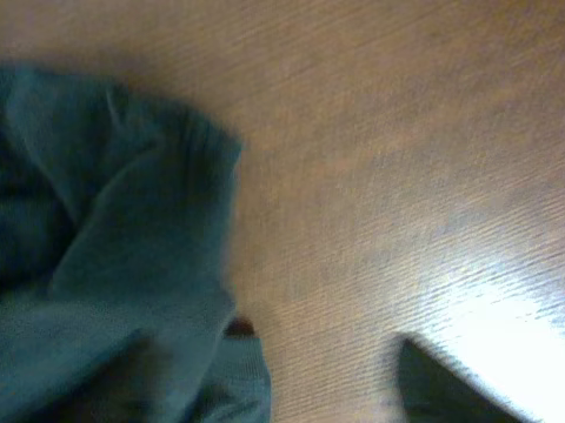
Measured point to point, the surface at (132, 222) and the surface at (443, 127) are 15.7 cm apart.
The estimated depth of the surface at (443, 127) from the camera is 18.4 cm.
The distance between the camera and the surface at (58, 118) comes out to 18.0 cm.
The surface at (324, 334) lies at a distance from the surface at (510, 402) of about 10.1 cm.
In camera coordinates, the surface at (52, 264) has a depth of 18.9 cm.
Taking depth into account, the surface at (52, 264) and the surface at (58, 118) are 7.3 cm apart.
